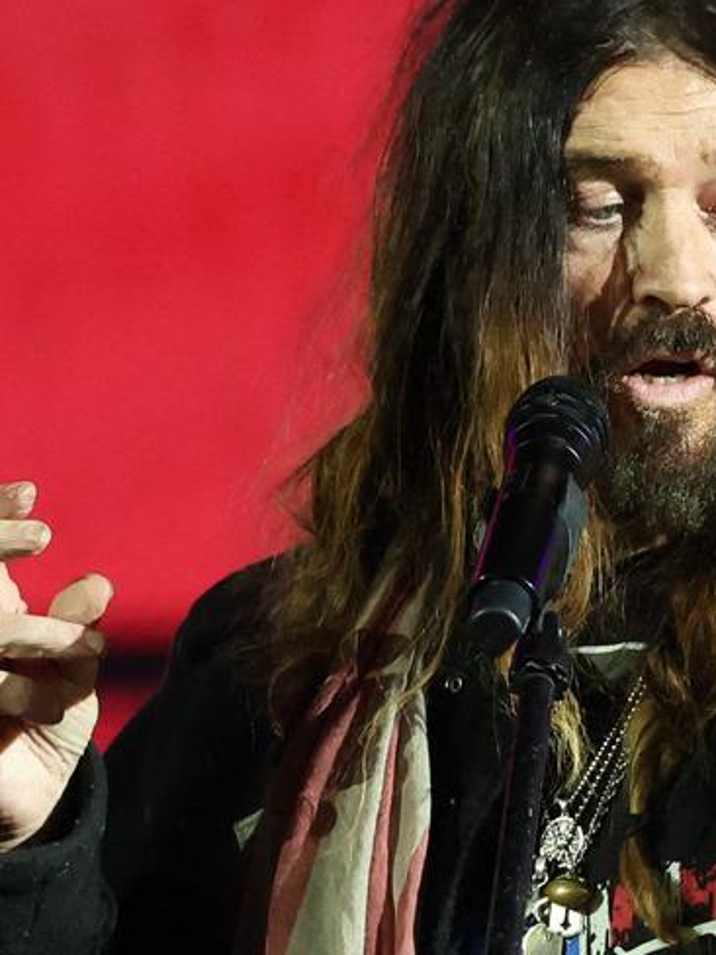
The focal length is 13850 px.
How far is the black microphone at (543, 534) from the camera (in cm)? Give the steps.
Edge pixels: (566, 377), (502, 655)
Actual span parallel to the image plane: about 13.3 cm
Span in the image = sqrt((566 - 502)^2 + (655 - 377)^2) = 285 px
Distance from the camera = focal length * actual span / span in the image = 13850 * 13.3 / 285 = 646.3 cm
